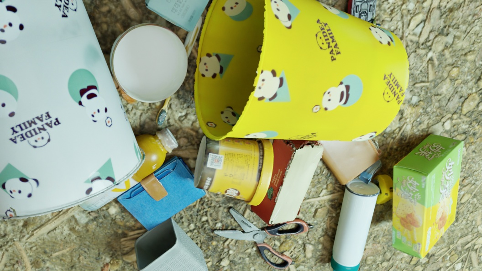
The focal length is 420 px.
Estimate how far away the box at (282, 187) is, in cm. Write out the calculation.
Edges: (299, 140), (272, 225)
True size ≈ 16.4 cm
Apparent size = √((299 - 272)² + (225 - 140)²) = 89 px
Distance = focal length × true size / apparent size = 420 × 16.4 / 89 = 77.4 cm
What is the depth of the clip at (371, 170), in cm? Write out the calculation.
Edges: (378, 159), (363, 181)
True size ≈ 5.6 cm
Apparent size = √((378 - 363)² + (181 - 159)²) = 27 px
Distance = focal length × true size / apparent size = 420 × 5.6 / 27 = 87.1 cm
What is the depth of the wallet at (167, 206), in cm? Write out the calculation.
Edges: (131, 214), (192, 173)
True size ≈ 13.3 cm
Apparent size = √((192 - 131)² + (214 - 173)²) = 73 px
Distance = focal length × true size / apparent size = 420 × 13.3 / 73 = 76.5 cm
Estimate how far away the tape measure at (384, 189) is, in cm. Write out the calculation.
Edges: (382, 174), (382, 204)
True size ≈ 6.2 cm
Apparent size = 204 - 174 = 30 px
Distance = focal length × true size / apparent size = 420 × 6.2 / 30 = 86.8 cm
